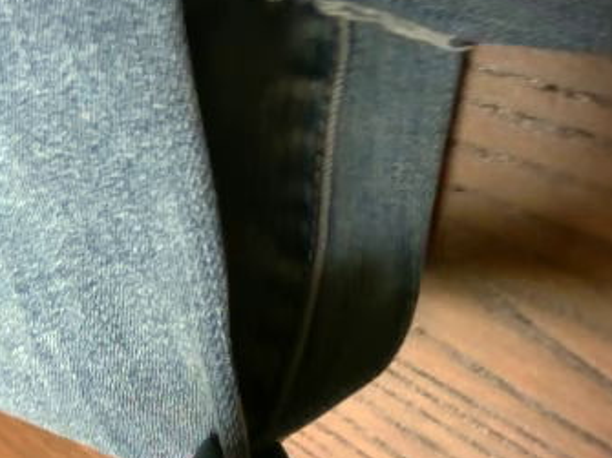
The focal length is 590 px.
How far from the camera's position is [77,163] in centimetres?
13.4

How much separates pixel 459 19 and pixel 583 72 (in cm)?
2.0

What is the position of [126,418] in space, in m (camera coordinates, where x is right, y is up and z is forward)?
(-0.048, -0.051, 0.152)

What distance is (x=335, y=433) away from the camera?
5.31 inches

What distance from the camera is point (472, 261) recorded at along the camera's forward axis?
111 mm

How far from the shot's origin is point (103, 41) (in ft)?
0.399

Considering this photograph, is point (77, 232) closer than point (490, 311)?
No

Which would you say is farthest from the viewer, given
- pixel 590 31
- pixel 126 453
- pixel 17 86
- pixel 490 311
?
pixel 126 453

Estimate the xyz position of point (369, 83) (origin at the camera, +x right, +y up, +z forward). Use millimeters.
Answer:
(11, 25, 105)

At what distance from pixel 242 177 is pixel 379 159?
28 mm

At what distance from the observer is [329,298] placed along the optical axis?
118 mm

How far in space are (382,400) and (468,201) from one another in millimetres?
47

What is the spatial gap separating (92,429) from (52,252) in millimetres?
53

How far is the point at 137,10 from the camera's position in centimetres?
11.6

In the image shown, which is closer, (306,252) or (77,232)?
(306,252)

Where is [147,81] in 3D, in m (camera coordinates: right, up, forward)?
(-0.033, 0.030, 0.120)

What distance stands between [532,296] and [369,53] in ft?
0.167

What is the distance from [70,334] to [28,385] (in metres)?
0.031

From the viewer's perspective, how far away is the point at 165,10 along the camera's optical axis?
0.373 feet

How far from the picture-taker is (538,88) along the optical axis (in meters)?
0.099

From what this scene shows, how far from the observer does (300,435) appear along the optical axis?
0.458 feet

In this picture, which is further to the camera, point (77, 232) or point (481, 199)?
point (77, 232)

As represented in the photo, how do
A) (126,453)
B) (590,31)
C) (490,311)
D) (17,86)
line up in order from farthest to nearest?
(126,453) > (17,86) > (490,311) > (590,31)
